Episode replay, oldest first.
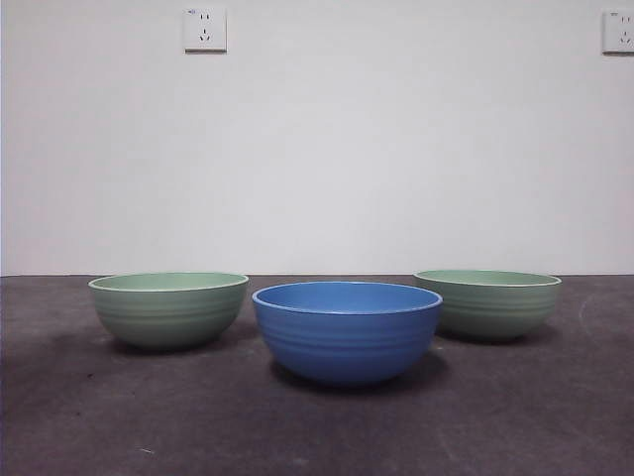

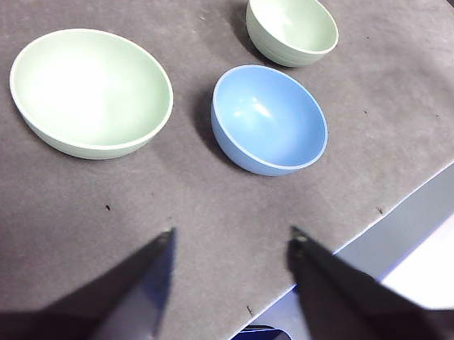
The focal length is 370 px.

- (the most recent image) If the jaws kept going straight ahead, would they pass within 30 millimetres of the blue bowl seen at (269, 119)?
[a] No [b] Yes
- [a] No
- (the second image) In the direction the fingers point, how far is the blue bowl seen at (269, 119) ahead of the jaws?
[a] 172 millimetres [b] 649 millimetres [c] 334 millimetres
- [c] 334 millimetres
